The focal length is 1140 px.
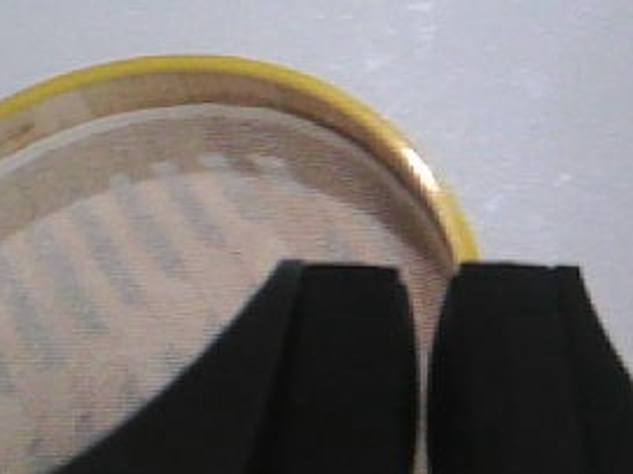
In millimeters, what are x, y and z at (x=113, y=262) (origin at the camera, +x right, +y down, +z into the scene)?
(-70, 8, 412)

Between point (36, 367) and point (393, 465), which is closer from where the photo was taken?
point (393, 465)

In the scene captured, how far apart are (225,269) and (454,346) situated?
0.30 m

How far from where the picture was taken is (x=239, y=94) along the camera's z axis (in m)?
0.40

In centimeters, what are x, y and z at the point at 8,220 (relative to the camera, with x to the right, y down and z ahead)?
(-10.8, -0.7, 42.1)

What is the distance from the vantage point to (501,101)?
431 millimetres

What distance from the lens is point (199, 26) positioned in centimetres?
47.8

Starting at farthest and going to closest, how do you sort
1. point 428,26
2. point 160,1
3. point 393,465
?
point 160,1 > point 428,26 > point 393,465

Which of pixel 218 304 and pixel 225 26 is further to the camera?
pixel 225 26

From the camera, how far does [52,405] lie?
391 mm

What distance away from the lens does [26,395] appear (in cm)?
39.5

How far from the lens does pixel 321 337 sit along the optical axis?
10.3cm

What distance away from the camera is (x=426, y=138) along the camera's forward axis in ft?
1.42

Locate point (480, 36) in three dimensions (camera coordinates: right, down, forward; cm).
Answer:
(6.5, -7.9, 44.7)

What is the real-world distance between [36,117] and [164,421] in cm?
33.7

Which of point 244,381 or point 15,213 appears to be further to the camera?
point 15,213

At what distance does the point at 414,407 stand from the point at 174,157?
332 mm

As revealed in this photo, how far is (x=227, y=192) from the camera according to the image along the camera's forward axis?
41.3 centimetres

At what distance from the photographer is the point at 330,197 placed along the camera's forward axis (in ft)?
1.31

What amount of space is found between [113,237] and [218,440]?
0.34 metres

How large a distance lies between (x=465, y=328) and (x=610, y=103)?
0.34m

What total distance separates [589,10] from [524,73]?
0.128 feet

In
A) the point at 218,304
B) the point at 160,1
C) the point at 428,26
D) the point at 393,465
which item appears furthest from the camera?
the point at 160,1
